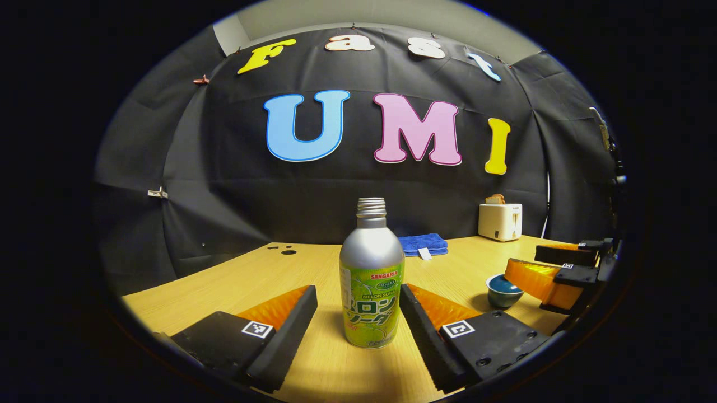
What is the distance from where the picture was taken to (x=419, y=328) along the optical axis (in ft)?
0.260

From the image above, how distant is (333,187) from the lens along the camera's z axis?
632 millimetres

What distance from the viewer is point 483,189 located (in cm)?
66.1

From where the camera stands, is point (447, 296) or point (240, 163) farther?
point (240, 163)

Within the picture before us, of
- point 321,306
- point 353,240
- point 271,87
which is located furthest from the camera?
point 271,87

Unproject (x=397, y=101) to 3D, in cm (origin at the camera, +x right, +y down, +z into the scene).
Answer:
(15.5, -44.5, 56.1)

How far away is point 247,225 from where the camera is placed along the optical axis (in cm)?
63.5

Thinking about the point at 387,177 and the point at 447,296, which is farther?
the point at 387,177

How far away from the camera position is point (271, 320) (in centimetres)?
7.9

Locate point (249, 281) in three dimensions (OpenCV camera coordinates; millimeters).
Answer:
(-251, 202, 327)

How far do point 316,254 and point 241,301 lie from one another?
13.56 inches

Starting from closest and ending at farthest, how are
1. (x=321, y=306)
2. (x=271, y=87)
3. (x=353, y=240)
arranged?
1. (x=353, y=240)
2. (x=321, y=306)
3. (x=271, y=87)

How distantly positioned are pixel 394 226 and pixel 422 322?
610mm

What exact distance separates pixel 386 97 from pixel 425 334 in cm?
73.5

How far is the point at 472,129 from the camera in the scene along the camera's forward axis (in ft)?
1.938

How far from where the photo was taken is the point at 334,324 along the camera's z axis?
20.6 cm

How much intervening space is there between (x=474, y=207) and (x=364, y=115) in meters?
0.635

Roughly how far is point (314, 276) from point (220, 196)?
553mm

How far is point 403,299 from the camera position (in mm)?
129

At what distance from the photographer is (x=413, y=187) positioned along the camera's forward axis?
2.123 ft

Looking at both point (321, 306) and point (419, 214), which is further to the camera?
point (419, 214)

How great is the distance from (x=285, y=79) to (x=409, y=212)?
0.816m

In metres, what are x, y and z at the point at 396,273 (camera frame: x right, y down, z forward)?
(0.034, 0.069, 0.144)
